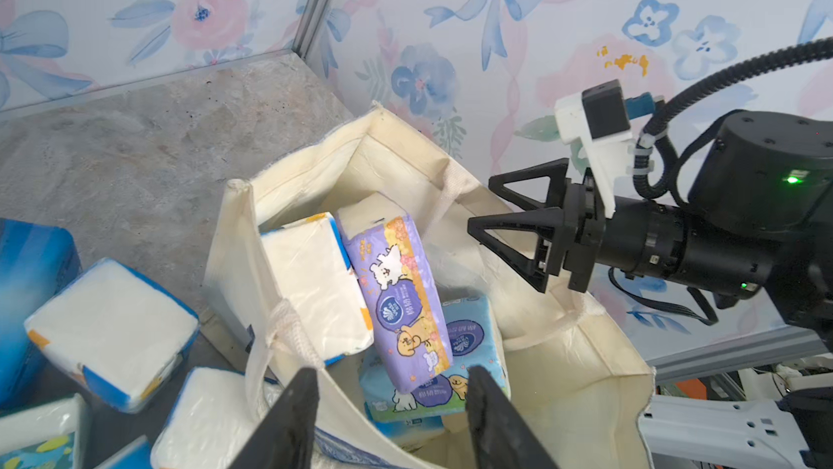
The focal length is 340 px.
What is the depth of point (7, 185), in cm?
36.5
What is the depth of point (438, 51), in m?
0.654
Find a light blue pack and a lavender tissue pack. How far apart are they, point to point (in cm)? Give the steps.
Light blue pack: pixel (6, 263), depth: about 26.8 cm
Lavender tissue pack: pixel (379, 234), depth: about 24.4 cm
Difference in the image plane: about 30.1 cm
Depth difference = 26.8 - 24.4 = 2.4 cm
Straight-line distance = sqrt(difference in the image plane^2 + depth difference^2) = sqrt(30.1^2 + 2.4^2) = 30.2 cm
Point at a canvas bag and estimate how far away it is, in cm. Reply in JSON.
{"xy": [582, 377], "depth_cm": 31.9}
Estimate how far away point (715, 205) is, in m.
0.231
